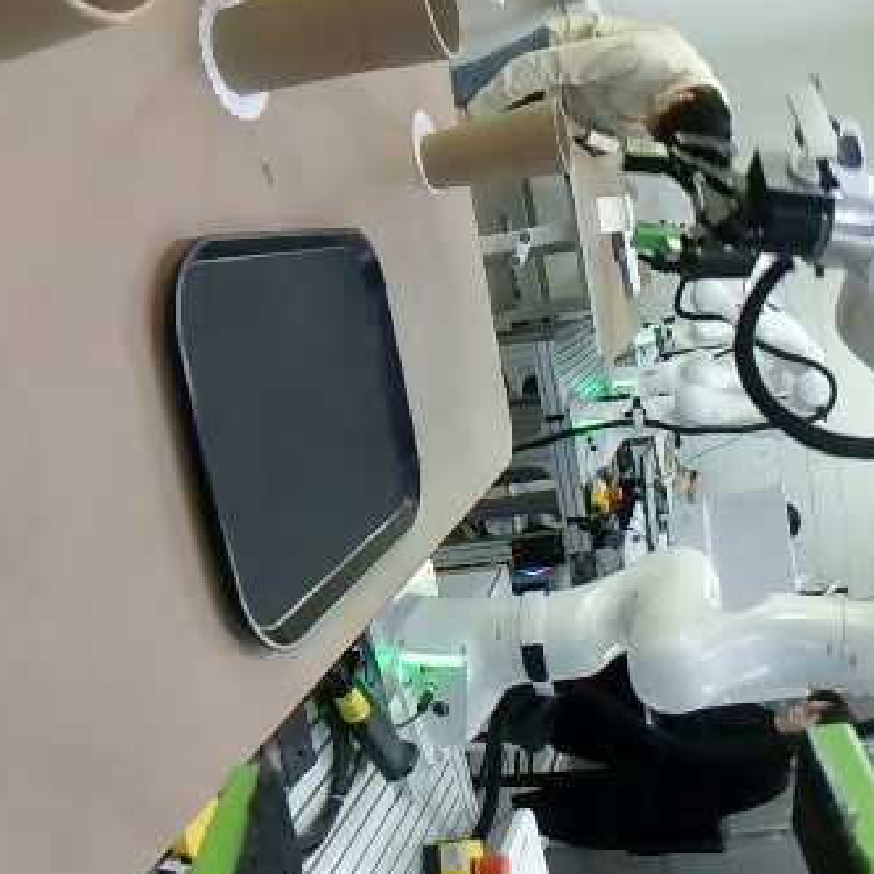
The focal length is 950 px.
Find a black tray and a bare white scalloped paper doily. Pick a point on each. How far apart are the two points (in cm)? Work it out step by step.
Black tray: pixel (295, 397), depth ≈ 66.2 cm
Bare white scalloped paper doily: pixel (248, 106), depth ≈ 63.1 cm
Gap in the image plane ≈ 21.0 cm
Depth gap = 66.2 − 63.1 = 3.1 cm
Total distance = √(gap in the image plane² + depth gap²) = √(21.0² + 3.1²) = 21.2 cm
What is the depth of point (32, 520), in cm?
38.6
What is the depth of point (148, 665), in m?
0.453
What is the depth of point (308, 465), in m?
0.666
